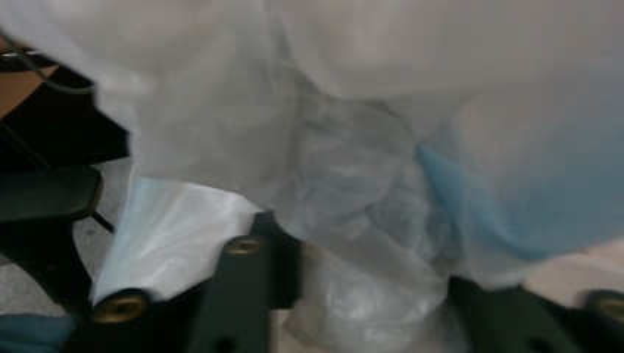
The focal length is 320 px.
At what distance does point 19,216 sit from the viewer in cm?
37.0

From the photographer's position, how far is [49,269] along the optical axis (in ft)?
1.493

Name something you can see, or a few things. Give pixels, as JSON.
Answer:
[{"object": "bag", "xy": [367, 293]}]
